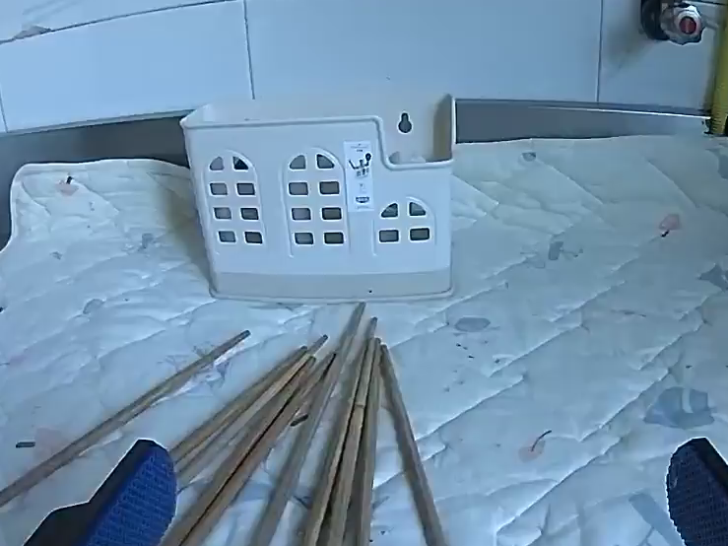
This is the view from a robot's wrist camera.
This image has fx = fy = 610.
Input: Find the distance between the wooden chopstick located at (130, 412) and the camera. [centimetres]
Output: 34.0
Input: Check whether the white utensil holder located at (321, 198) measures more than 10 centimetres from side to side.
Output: Yes
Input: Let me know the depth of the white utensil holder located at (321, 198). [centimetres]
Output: 41.7
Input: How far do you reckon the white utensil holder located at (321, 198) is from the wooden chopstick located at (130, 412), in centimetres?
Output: 19.3
